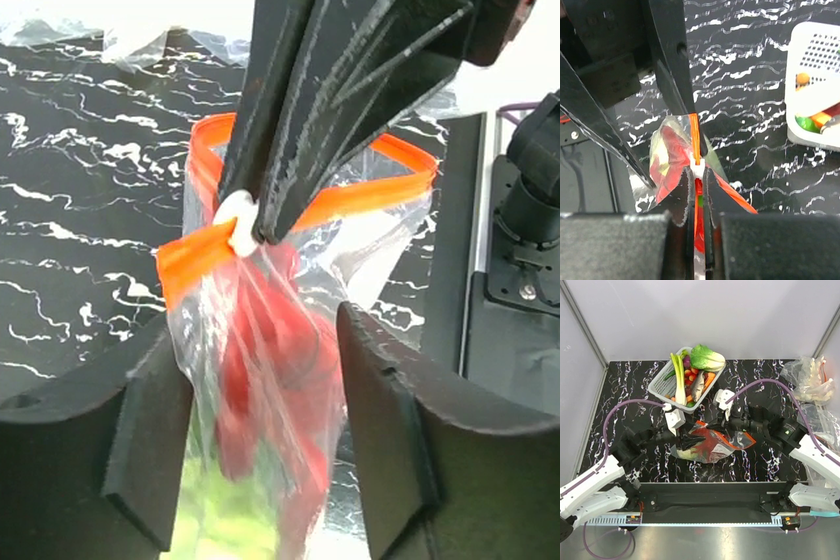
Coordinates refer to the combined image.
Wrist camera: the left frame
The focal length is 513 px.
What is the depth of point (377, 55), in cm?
12.2
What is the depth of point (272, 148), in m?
0.128
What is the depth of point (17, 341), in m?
0.432
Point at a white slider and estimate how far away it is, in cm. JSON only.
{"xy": [239, 222], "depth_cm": 13.1}
